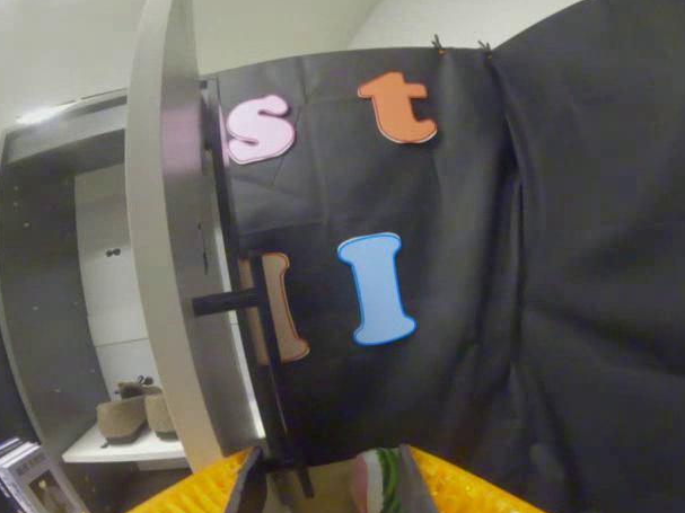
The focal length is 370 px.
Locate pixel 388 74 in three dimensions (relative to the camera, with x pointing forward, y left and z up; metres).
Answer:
(1.007, -0.140, 0.649)

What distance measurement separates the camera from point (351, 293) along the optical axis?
37.46 inches

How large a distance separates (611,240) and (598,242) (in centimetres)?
3.4

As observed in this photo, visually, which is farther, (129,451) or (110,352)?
(110,352)

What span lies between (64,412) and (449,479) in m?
0.643

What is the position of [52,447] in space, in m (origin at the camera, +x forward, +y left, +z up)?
(0.357, 0.450, -0.309)

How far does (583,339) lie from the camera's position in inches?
27.98

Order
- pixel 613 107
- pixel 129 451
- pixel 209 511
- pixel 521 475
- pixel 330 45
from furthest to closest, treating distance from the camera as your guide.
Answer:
1. pixel 330 45
2. pixel 521 475
3. pixel 613 107
4. pixel 129 451
5. pixel 209 511

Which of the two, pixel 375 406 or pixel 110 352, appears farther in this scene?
pixel 375 406

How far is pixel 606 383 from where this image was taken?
62.8cm

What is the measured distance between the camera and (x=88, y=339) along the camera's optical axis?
0.629 metres

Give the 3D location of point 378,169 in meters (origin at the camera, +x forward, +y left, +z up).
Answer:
(0.973, -0.096, 0.271)

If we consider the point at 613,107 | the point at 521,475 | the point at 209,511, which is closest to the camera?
the point at 209,511

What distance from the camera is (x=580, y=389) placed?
2.276 feet

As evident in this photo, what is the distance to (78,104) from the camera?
454mm

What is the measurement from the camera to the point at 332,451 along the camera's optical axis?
91.6 cm

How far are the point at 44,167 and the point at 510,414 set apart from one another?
1336 millimetres

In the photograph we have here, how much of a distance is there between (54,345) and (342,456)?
2.726 ft

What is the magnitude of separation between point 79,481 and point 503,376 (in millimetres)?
1047

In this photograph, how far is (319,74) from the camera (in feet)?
3.371

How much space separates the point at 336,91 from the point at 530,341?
97.5 cm

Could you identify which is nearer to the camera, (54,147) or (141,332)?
(54,147)

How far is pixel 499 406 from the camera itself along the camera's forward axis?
0.917 metres
